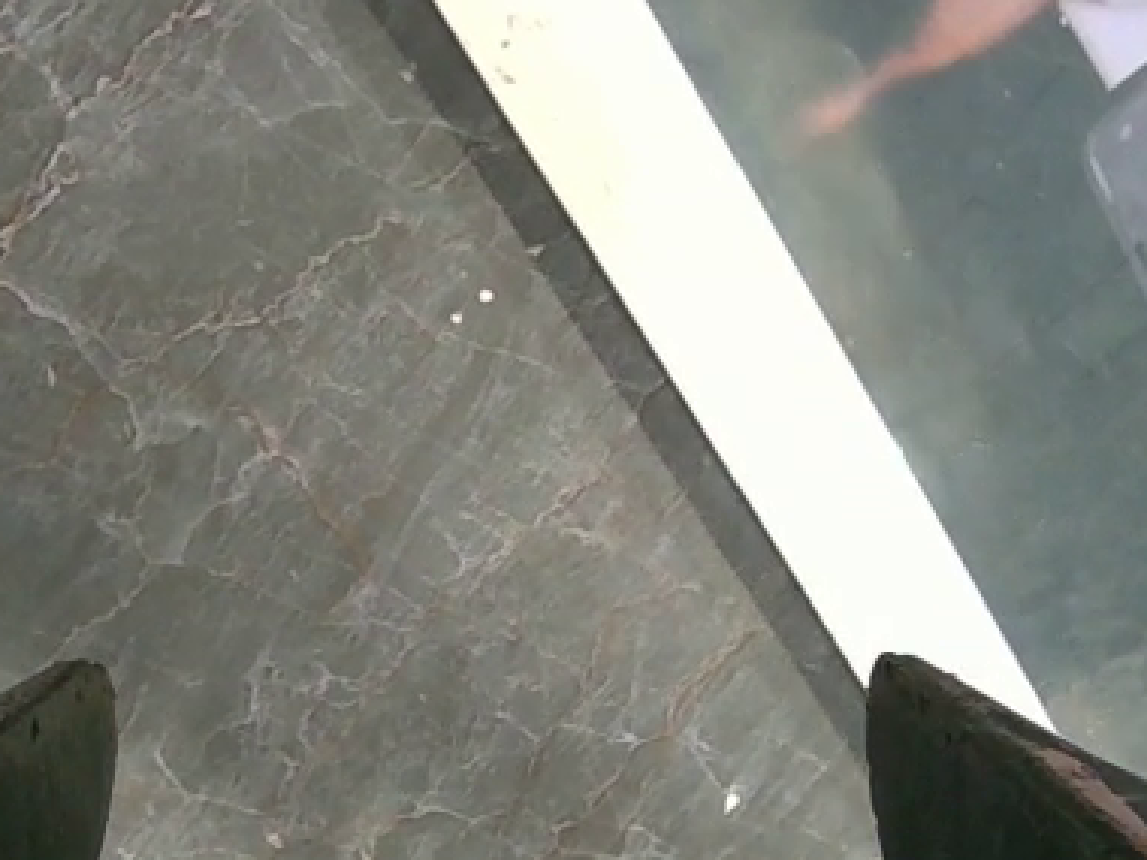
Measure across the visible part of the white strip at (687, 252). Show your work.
Physical span ≈ 3.4 cm
Edges: (620, 295), (758, 208)
Span in pixels = √((758 - 620)² + (295 - 208)²) = 163 px
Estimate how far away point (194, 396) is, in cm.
25.1
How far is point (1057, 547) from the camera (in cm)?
29.9
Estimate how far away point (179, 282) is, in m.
0.246
